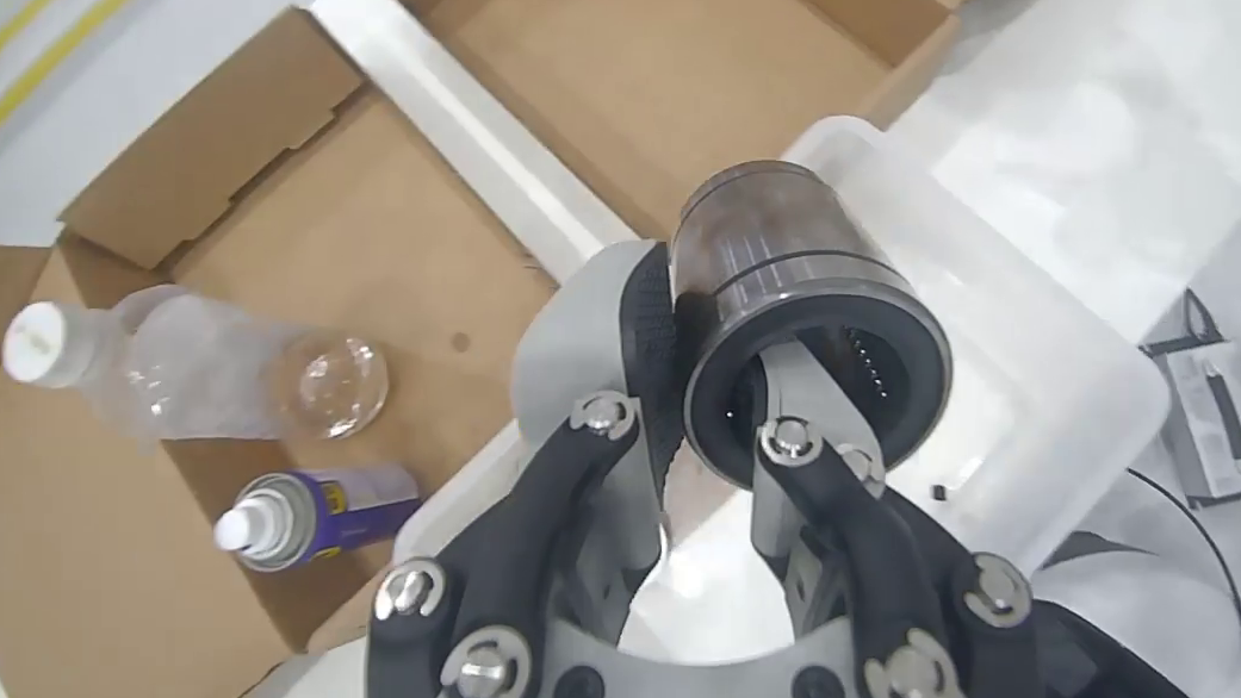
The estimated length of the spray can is 4.1 inches.
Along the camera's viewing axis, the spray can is 9.8 inches out.
